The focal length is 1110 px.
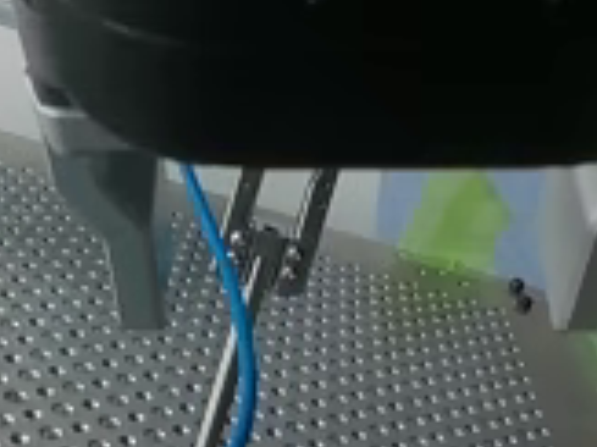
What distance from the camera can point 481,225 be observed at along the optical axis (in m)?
0.811

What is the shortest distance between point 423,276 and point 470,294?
0.111 ft

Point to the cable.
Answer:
(247, 368)

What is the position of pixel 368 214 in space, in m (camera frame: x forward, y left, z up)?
(1.086, -0.068, 0.009)

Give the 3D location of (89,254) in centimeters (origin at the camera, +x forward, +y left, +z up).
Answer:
(61.5, 11.6, -1.7)

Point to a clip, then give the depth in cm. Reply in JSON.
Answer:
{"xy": [283, 239], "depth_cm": 36.6}

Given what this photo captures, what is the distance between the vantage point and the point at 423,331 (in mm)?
655

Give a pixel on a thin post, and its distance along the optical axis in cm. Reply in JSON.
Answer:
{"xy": [214, 426], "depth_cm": 38.8}

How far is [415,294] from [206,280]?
0.149m

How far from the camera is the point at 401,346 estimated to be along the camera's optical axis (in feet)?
2.053

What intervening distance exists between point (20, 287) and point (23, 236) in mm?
66

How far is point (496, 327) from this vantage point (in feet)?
2.278

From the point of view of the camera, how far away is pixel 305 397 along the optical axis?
0.531 m

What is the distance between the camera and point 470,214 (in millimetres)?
807

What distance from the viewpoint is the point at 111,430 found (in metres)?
0.455

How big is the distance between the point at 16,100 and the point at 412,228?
59.4 cm

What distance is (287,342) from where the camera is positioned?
0.585 meters

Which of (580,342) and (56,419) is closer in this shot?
(56,419)
